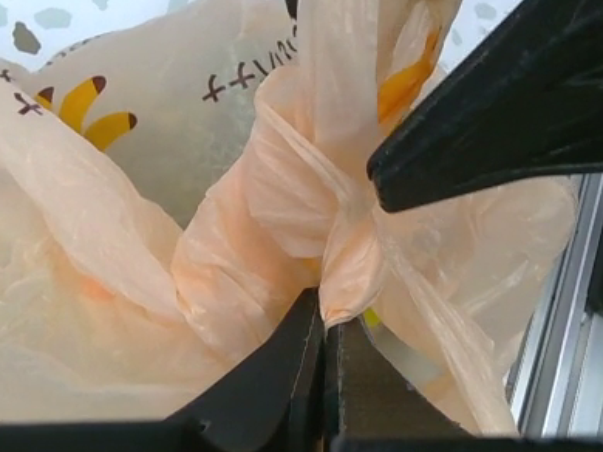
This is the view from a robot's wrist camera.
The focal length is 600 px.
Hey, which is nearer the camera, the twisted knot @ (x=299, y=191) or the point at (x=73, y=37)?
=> the twisted knot @ (x=299, y=191)
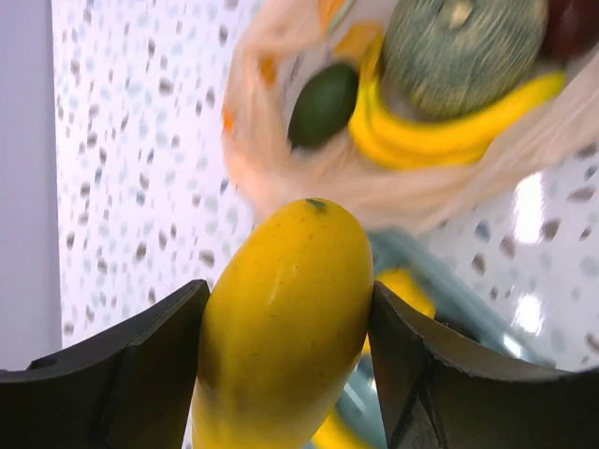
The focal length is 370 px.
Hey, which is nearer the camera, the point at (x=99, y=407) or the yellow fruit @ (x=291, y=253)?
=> the point at (x=99, y=407)
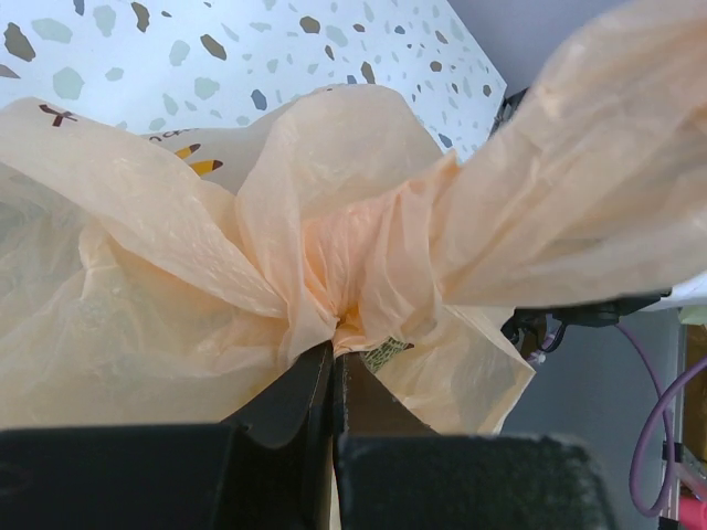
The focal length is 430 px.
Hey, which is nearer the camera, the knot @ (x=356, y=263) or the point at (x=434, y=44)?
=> the knot @ (x=356, y=263)
